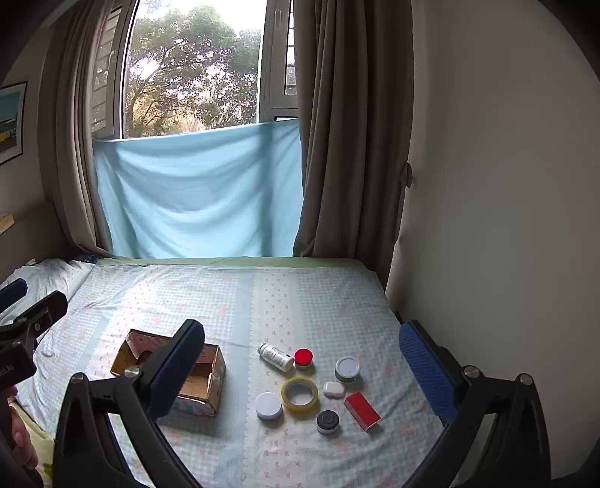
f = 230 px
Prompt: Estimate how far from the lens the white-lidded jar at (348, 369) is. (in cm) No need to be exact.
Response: Estimated at 55 centimetres.

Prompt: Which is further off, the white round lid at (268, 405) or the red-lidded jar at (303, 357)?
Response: The red-lidded jar lies farther out.

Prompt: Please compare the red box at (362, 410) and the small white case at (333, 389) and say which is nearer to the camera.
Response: The red box is closer to the camera.

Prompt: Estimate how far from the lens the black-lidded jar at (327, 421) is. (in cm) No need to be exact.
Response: Roughly 43 centimetres.

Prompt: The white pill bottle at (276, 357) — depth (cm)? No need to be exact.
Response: 59 centimetres.

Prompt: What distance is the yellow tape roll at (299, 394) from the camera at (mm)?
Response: It's roughly 534 millimetres from the lens.

